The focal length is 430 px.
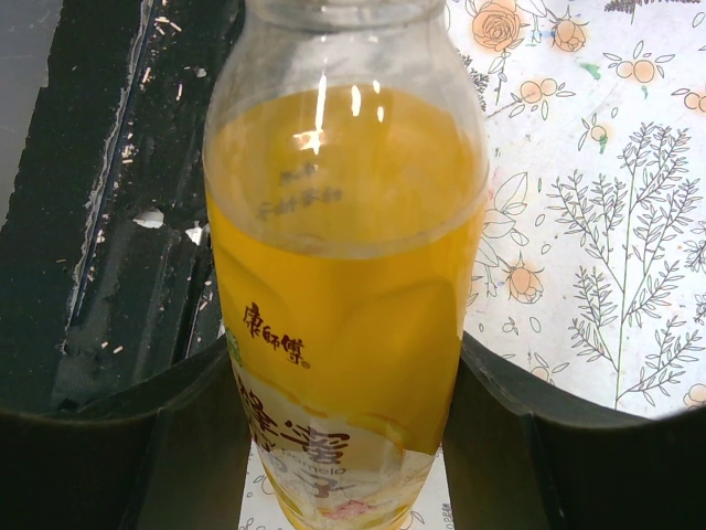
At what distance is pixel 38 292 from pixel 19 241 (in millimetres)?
33

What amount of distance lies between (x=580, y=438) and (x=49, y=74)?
325mm

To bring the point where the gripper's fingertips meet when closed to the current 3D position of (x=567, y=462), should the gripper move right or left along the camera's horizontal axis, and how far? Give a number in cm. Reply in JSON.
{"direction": "right", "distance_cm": 2.8}

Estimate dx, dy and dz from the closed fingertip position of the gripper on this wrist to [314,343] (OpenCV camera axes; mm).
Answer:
(-5, -6, -74)

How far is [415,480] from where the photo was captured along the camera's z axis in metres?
0.126

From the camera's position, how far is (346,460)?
100 millimetres

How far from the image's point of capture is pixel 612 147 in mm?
228

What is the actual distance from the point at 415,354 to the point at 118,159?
23.9cm

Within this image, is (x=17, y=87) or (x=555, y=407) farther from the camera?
(x=17, y=87)

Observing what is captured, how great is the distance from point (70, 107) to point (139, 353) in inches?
5.98

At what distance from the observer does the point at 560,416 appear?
69 mm

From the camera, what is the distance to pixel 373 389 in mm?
84

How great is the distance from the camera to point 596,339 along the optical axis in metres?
0.218

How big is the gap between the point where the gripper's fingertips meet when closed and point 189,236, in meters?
0.138

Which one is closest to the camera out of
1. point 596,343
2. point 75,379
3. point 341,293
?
point 341,293

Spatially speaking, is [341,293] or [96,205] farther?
[96,205]

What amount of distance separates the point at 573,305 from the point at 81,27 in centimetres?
32.5

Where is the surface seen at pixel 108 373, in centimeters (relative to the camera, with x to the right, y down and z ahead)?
(-13.5, 5.7, 23.8)

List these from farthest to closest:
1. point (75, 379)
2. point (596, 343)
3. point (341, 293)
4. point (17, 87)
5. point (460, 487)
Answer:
point (17, 87) > point (75, 379) > point (596, 343) > point (460, 487) > point (341, 293)

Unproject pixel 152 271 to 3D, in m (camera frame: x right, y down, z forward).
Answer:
(-0.113, 0.001, 0.243)

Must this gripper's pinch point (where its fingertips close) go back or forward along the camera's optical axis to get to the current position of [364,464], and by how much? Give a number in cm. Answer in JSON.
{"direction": "back", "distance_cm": 4.7}

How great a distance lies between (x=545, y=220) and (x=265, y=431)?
0.185 m

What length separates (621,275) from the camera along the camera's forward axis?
220 millimetres

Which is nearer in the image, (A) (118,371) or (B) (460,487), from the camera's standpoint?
(B) (460,487)

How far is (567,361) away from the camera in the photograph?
0.217 meters

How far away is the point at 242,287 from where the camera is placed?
0.076 metres

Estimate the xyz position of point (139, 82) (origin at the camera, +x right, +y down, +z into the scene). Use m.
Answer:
(-0.127, -0.112, 0.256)
